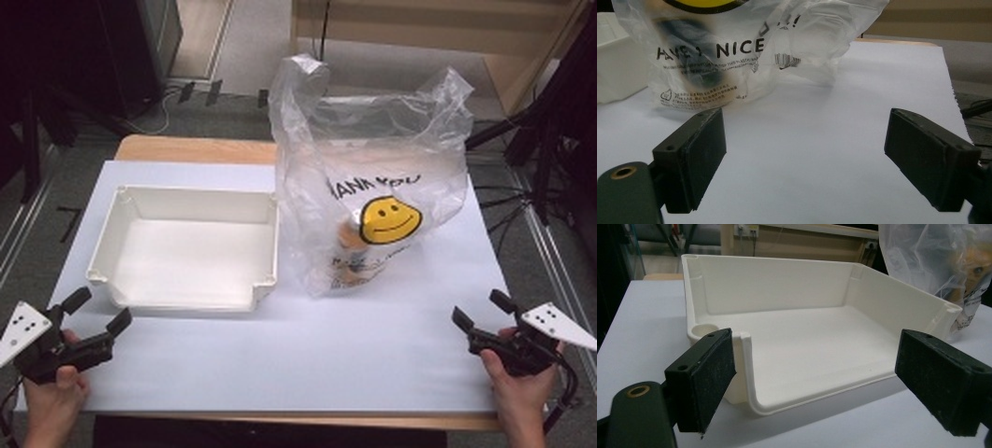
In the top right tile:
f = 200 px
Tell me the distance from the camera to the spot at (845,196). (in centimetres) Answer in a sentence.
The image puts the spot at (845,196) at a depth of 15 cm.
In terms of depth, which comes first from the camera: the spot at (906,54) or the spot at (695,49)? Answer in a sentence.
Of the spot at (906,54) and the spot at (695,49), the one in front from the camera's view is the spot at (695,49).
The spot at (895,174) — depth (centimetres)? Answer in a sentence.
Along the camera's viewing axis, the spot at (895,174) is 16 cm out.
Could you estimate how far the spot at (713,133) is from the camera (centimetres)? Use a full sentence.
The camera's distance to the spot at (713,133) comes out to 9 cm.
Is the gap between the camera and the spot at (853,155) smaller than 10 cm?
No
